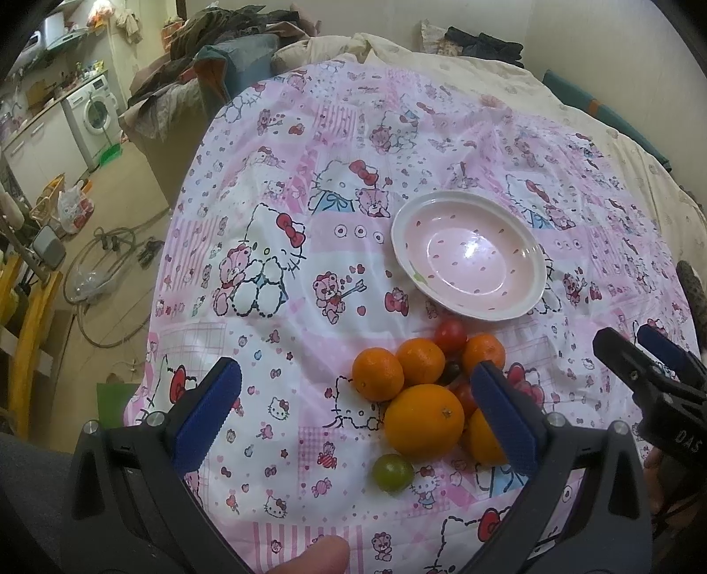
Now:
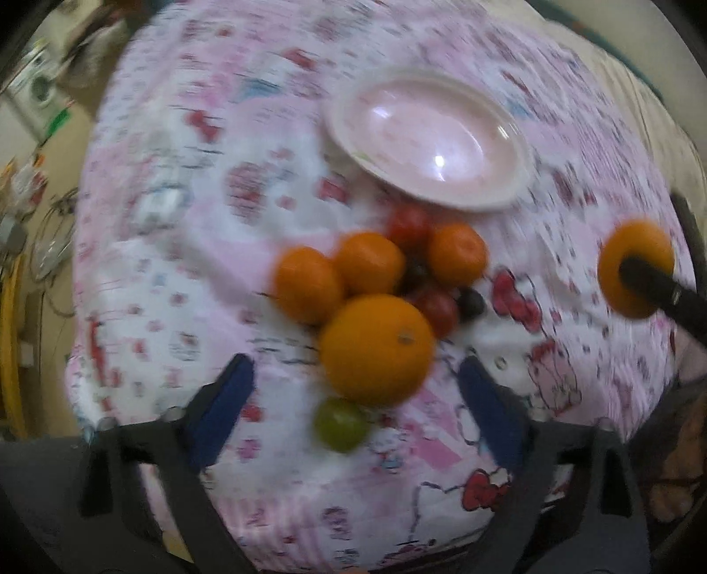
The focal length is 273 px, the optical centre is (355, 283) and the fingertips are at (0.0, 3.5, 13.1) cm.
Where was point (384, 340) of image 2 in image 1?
[431, 413]
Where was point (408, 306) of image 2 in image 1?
[448, 392]
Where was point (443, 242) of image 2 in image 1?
[474, 347]
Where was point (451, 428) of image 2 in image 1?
[471, 478]
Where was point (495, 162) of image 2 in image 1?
[516, 278]
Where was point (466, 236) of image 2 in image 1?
[490, 342]
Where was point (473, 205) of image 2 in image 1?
[498, 317]
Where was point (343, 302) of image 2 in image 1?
[403, 388]
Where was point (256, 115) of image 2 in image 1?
[334, 229]
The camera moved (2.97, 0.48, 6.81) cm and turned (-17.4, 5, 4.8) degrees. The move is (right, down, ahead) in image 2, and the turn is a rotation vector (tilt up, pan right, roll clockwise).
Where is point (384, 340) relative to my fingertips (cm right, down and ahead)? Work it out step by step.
In image 1: (431, 413)
Lens distortion: too large to triangulate
Depth by eye ~ 12.4 cm
Right of the camera = (x - centre x) * depth / focal length = (384 - 355) * 12.4 / 273 = 1.3 cm
Down from the camera = (y - centre y) * depth / focal length = (340 - 283) * 12.4 / 273 = 2.6 cm
Offset = (right, down, depth) - fingertips = (1.3, 2.6, 12.4) - (0.0, 3.5, 13.1) = (1.3, -0.9, -0.7) cm
Between the fingers? maybe
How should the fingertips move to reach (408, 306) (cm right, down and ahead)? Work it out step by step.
In image 1: (448, 392)
Lens distortion: too large to triangulate
Depth by eye ~ 14.1 cm
Right of the camera = (x - centre x) * depth / focal length = (408 - 355) * 14.1 / 273 = 2.7 cm
Down from the camera = (y - centre y) * depth / focal length = (306 - 283) * 14.1 / 273 = 1.2 cm
Offset = (right, down, depth) - fingertips = (2.7, 1.2, 14.1) - (0.0, 3.5, 13.1) = (2.7, -2.3, 1.0) cm
Between the fingers? no
